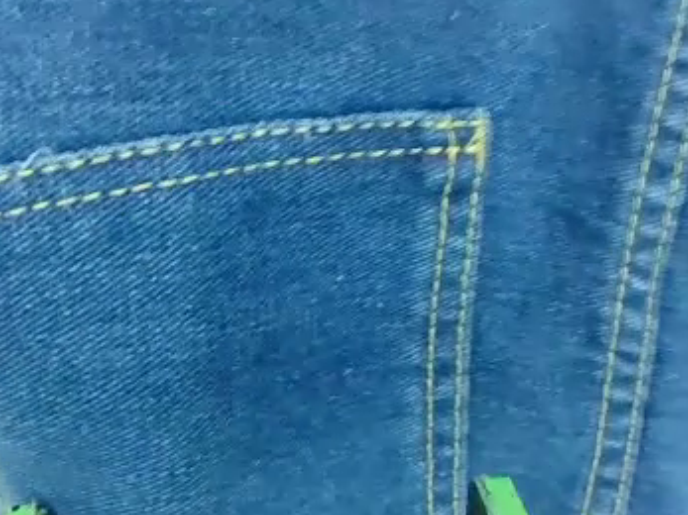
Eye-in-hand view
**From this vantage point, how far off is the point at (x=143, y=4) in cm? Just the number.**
10.6

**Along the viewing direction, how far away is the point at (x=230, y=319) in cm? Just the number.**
12.6

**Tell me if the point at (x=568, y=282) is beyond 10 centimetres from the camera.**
Yes.

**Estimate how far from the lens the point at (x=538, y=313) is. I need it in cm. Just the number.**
14.7

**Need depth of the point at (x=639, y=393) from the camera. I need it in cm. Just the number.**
15.1

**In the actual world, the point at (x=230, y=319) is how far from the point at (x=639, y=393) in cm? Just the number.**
9.2

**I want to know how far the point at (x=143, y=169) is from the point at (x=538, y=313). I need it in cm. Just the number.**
8.5

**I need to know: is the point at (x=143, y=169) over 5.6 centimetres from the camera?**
Yes.

